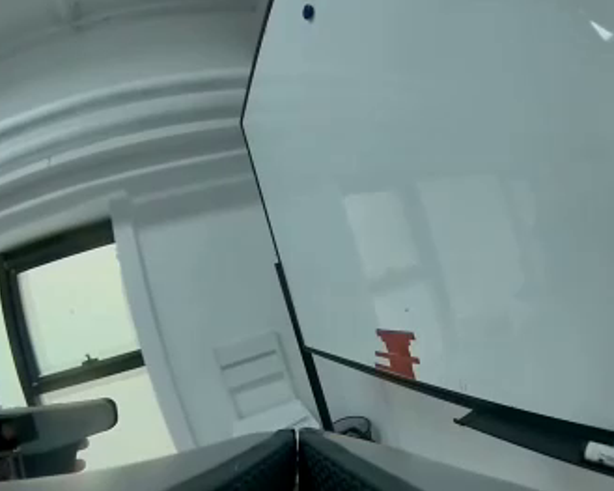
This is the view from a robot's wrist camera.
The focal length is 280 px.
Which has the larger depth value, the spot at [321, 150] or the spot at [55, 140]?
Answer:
The spot at [55, 140].
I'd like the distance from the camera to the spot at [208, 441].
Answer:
1.27 m.
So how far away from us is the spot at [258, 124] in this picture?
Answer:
0.90 m.
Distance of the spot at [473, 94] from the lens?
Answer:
0.26 m.
